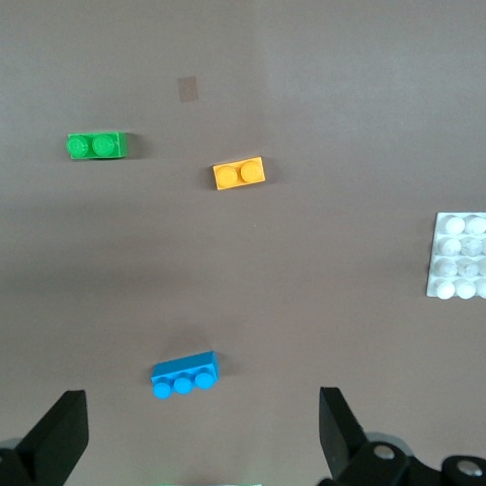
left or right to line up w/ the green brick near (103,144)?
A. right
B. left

B. left

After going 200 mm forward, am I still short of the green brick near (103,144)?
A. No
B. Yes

B. Yes

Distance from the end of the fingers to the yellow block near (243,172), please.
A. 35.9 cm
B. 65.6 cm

A. 35.9 cm

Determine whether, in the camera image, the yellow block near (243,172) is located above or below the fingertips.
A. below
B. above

B. above

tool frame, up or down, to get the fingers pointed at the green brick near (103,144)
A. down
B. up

B. up

